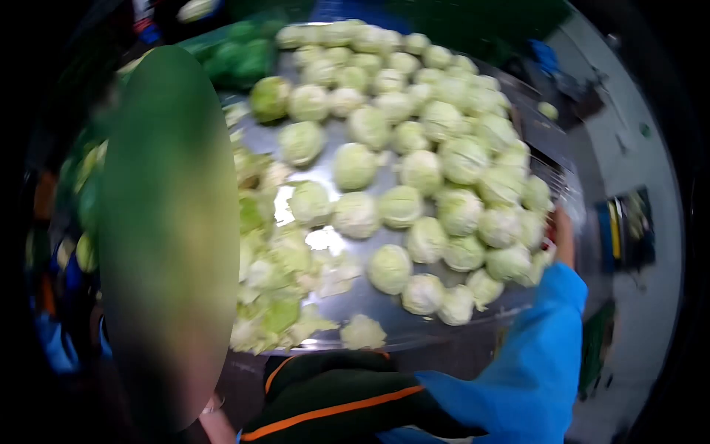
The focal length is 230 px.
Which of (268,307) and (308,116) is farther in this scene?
(308,116)

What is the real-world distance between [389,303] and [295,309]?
0.739ft

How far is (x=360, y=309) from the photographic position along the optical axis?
51.7 centimetres

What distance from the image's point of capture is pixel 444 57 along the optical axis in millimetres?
668

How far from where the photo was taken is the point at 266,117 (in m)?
0.512

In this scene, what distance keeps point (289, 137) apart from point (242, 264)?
0.298 metres

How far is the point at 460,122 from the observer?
48.8cm

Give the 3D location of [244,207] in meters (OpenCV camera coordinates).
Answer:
(-0.245, -0.022, 0.422)

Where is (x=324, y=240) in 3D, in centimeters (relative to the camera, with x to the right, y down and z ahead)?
(-9.6, 5.5, 54.4)

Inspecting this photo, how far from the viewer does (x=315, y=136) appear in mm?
519

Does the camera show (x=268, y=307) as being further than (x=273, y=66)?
No

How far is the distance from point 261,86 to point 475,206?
1.946 ft

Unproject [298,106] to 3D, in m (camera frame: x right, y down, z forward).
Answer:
(-0.166, -0.281, 0.506)

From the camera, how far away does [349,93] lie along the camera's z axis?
21.48 inches

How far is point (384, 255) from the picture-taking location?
1.545 feet

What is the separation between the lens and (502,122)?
553 millimetres

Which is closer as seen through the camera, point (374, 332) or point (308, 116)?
point (374, 332)

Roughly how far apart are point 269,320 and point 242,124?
0.520 meters

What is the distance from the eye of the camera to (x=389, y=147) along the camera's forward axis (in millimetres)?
578

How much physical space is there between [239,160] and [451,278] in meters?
0.628

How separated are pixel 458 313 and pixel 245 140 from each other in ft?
2.274
